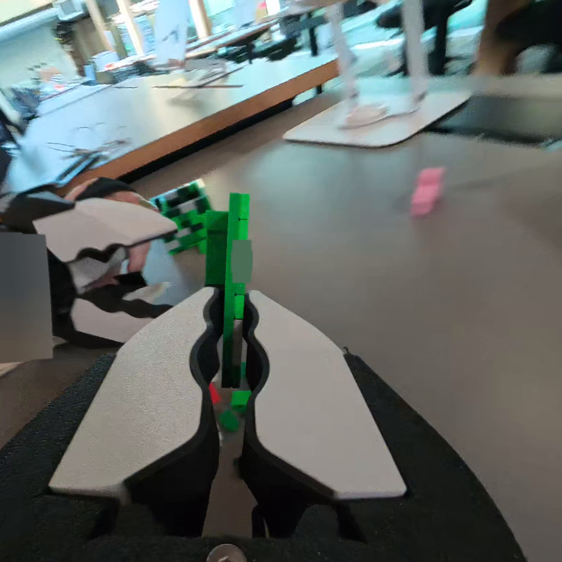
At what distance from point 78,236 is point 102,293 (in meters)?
0.042

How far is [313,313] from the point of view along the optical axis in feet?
0.900

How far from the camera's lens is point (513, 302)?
24.5 cm

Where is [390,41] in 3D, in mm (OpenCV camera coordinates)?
(982, -2259, 3944)

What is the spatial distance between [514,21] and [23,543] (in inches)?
100.61

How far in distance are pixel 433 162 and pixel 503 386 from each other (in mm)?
294

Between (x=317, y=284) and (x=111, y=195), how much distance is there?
169 mm

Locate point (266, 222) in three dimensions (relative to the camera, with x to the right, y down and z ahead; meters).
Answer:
(-0.022, -0.062, 0.412)

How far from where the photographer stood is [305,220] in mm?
392

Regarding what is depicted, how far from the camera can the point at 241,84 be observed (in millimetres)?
897

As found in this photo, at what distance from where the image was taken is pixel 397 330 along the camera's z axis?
0.803 ft

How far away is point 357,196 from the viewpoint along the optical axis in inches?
16.04

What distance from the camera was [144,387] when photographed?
0.077m

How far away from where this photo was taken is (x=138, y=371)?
8.2 centimetres

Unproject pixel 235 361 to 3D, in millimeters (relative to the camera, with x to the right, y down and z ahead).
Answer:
(-17, 29, 119)

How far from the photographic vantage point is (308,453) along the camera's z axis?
0.067m

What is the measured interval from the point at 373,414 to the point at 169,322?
0.060 meters

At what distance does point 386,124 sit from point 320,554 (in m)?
0.576
